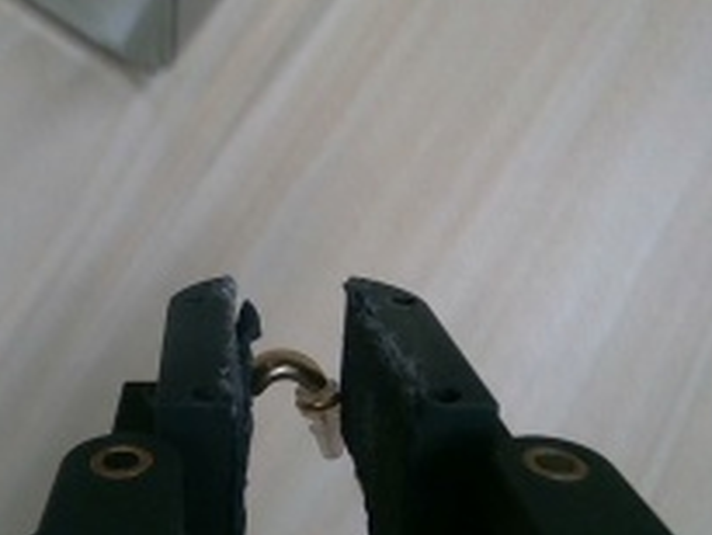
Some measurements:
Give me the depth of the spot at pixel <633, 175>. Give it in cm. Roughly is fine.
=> Around 20 cm.
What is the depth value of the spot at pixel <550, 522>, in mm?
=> Maybe 65 mm.
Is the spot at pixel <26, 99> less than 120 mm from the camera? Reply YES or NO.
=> NO.
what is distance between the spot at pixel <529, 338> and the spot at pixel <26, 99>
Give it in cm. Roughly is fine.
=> 13 cm
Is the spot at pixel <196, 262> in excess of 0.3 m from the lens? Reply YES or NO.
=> NO.
